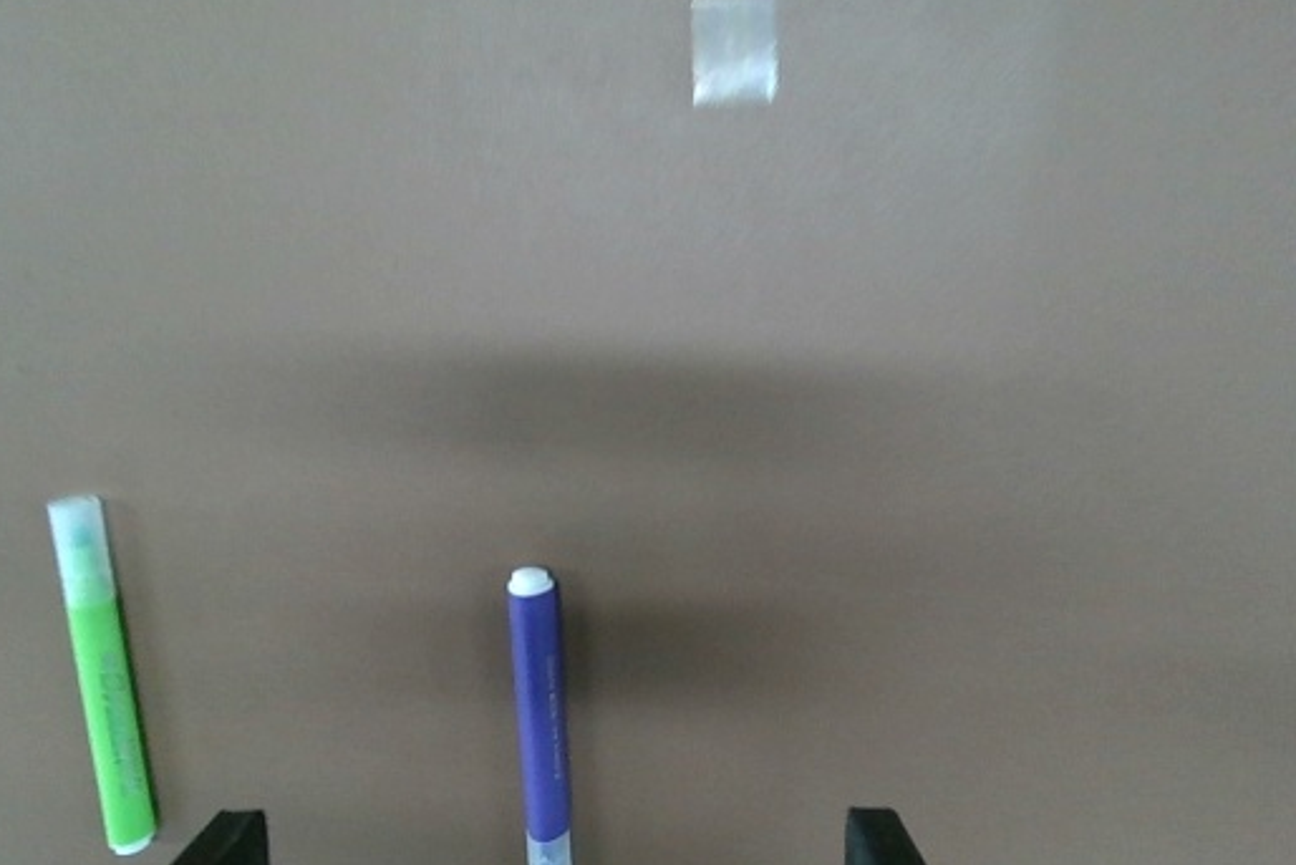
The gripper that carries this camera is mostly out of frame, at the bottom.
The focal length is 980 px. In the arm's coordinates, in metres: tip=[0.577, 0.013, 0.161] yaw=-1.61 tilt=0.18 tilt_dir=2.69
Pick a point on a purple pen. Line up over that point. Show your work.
Purple pen: pixel (543, 742)
Where the gripper would land: (624, 527)
Error right in the picture ≈ -0.028 m
Error up in the picture ≈ -0.074 m
Picture right, in the arm's axes = (cos(yaw), sin(yaw)) = (cos(-1.61), sin(-1.61)) = (-0.039, -0.999)
Picture up, in the arm's axes = (-sin(yaw), cos(yaw)) = (0.999, -0.039)
Move = error right × picture right + error up × picture up = -0.028 × (-0.039, -0.999) + (-0.074) × (0.999, -0.039) = (-0.073, 0.031) m
Target = tip + move = (0.577, 0.013) + (-0.073, 0.031) = (0.504, 0.044) m
Length of the move = √((-0.073)² + 0.031²) = 0.079 m
Lined up before the move (within 0.02 m)? 0.079 ≥ 0.02, so no
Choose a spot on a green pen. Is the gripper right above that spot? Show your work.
Green pen: pixel (107, 674)
Where the gripper would land: (624, 527)
Error right in the picture ≈ -0.179 m
Error up in the picture ≈ -0.050 m
Picture right, in the arm's axes = (cos(yaw), sin(yaw)) = (cos(-1.61), sin(-1.61)) = (-0.039, -0.999)
Picture up, in the arm's axes = (-sin(yaw), cos(yaw)) = (0.999, -0.039)
Move = error right × picture right + error up × picture up = -0.179 × (-0.039, -0.999) + (-0.050) × (0.999, -0.039) = (-0.043, 0.181) m
Target = tip + move = (0.577, 0.013) + (-0.043, 0.181) = (0.534, 0.194) m
Length of the move = √((-0.043)² + 0.181²) = 0.186 m
Lined up (within 0.02 m)? 0.186 ≥ 0.02, so no
